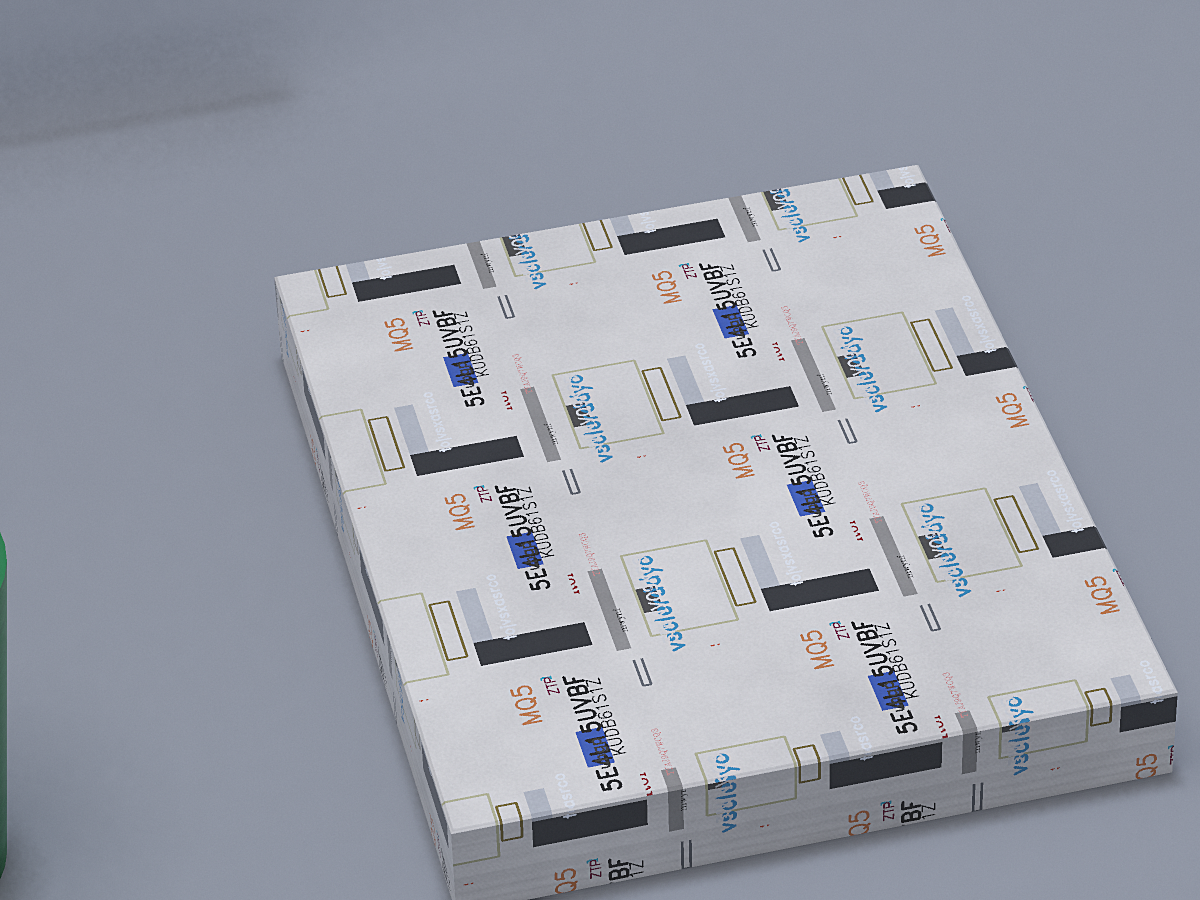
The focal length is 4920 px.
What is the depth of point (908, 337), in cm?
132.3
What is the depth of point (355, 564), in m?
1.283
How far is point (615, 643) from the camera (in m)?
1.235
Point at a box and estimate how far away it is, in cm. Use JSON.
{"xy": [711, 537], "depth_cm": 126.4}
